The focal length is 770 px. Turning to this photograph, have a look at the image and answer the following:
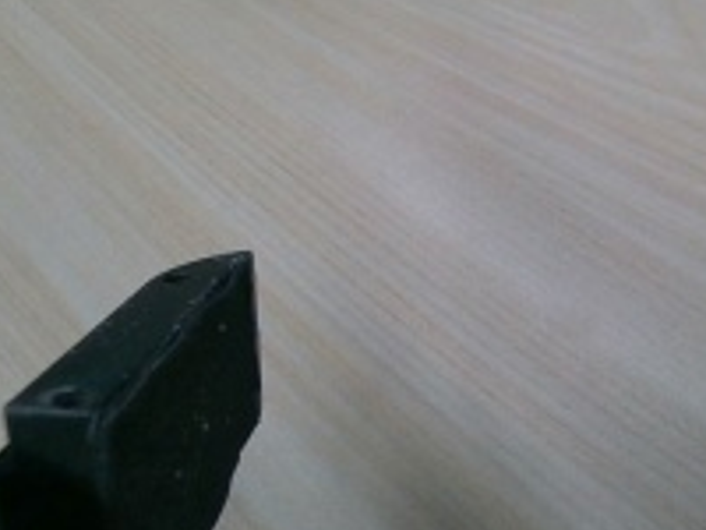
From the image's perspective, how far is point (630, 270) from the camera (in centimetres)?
13.6

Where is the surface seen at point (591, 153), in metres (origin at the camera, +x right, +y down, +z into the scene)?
(0.049, -0.023, 0.152)

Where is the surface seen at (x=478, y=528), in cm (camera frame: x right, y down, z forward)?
(2.0, 4.1, 11.9)

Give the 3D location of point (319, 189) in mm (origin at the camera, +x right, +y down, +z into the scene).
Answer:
(-6, -16, 164)

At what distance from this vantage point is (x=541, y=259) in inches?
5.59

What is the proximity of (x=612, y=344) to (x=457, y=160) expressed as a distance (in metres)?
0.052

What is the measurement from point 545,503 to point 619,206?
0.194ft

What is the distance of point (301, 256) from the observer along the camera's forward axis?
0.156m

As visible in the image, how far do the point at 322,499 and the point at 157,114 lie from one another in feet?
0.337

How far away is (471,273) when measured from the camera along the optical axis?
14.4cm

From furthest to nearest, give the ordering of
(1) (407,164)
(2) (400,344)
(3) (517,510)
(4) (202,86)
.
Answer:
(4) (202,86) → (1) (407,164) → (2) (400,344) → (3) (517,510)

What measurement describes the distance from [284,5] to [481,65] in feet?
0.191

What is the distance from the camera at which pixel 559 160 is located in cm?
15.3

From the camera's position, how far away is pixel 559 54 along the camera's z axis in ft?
0.555

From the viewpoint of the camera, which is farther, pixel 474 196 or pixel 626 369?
pixel 474 196

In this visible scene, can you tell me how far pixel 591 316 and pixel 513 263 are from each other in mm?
18

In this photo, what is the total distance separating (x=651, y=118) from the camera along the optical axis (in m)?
0.153

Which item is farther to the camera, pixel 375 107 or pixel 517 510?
pixel 375 107

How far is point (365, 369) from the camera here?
0.456ft

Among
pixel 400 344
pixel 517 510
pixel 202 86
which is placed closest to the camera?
pixel 517 510

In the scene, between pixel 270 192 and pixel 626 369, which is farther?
pixel 270 192

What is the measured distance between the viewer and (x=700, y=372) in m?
0.123

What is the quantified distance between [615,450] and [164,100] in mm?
131
